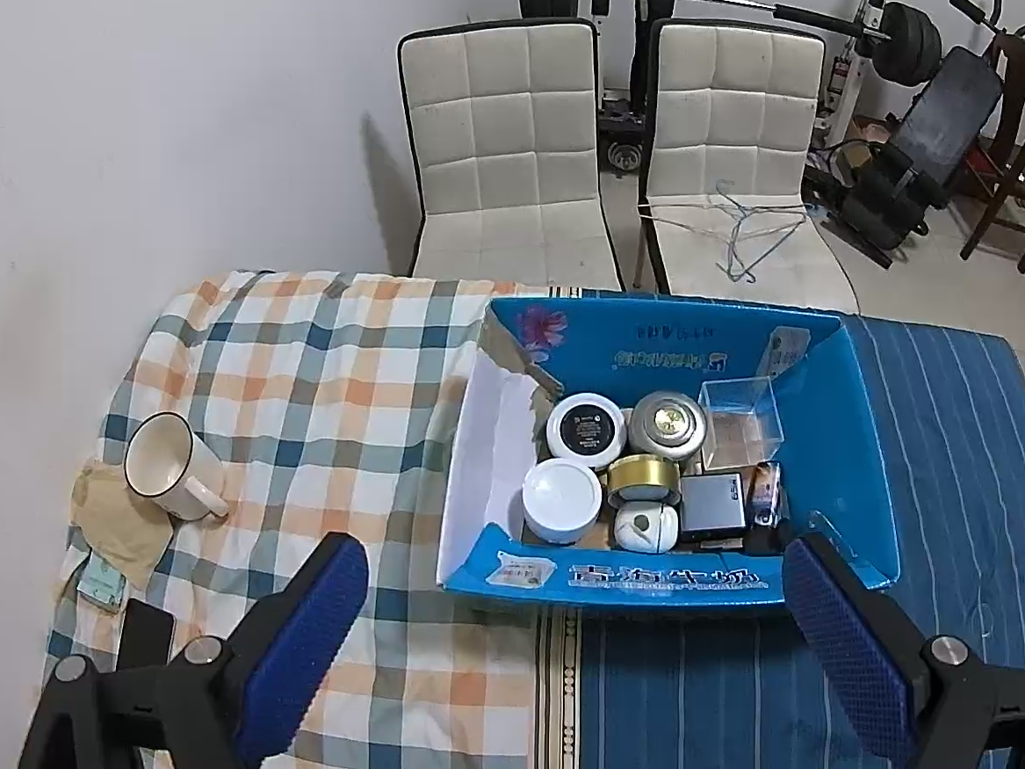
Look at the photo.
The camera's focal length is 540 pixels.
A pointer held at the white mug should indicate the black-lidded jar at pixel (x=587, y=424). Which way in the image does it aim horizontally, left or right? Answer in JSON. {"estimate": "right"}
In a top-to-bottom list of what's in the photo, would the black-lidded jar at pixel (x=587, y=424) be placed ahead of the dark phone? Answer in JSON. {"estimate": "yes"}
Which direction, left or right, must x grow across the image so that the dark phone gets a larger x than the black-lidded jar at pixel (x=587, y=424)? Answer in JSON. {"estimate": "left"}
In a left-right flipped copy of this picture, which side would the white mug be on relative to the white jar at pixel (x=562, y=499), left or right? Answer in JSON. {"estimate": "right"}
